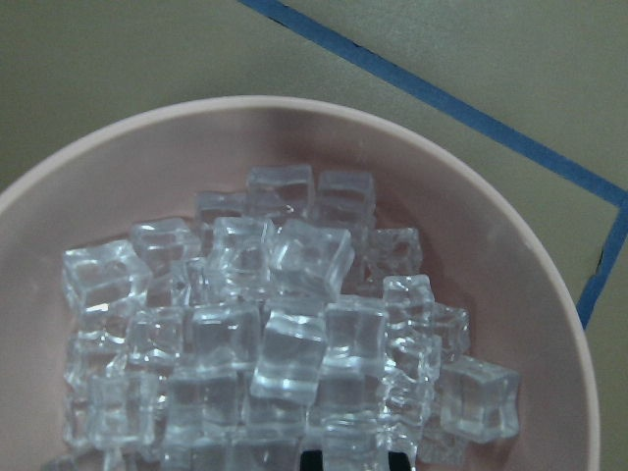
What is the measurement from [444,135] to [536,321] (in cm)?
11.5

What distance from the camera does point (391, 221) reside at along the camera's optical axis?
0.583 ft

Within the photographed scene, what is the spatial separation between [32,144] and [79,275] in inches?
3.49

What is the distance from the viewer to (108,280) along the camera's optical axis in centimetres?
16.8

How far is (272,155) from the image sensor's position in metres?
0.161

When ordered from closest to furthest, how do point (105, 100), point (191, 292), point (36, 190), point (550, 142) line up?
point (36, 190)
point (191, 292)
point (105, 100)
point (550, 142)

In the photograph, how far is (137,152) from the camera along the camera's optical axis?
13.6 cm

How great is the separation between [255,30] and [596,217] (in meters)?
0.201

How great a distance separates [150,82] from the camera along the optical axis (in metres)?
0.219

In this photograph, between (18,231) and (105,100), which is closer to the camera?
(18,231)

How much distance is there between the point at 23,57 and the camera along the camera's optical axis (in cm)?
21.3

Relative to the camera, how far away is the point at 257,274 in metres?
0.162

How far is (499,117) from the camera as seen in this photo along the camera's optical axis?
0.775 ft

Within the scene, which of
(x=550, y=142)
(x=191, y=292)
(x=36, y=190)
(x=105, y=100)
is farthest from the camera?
(x=550, y=142)

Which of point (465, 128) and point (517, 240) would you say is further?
point (465, 128)

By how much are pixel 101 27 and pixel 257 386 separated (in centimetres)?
18.2

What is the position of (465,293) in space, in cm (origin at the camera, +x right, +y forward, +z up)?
(5.9, 17.7, -2.3)

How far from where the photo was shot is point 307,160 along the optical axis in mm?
162

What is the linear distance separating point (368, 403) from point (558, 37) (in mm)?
213

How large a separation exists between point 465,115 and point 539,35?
0.196 feet

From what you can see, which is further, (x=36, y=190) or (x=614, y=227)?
(x=614, y=227)

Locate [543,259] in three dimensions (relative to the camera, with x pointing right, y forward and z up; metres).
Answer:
(0.069, 0.137, -0.008)

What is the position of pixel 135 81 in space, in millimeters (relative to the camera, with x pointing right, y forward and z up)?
(-86, 218, 73)
